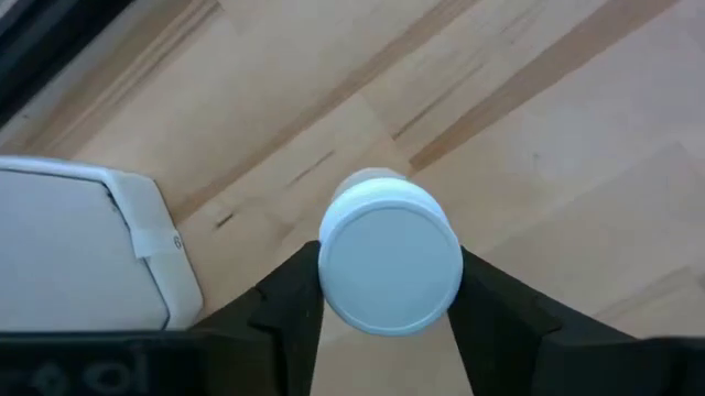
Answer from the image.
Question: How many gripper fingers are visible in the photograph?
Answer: Two gripper fingers are visible.

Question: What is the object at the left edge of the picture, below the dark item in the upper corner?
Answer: It is a white, box-like object with rounded corners.

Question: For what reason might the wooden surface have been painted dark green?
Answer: It is light brown, not green.

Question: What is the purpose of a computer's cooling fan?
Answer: A cooling fan moves air through the computer to prevent its components from overheating.

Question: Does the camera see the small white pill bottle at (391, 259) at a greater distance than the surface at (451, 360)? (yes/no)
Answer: No.

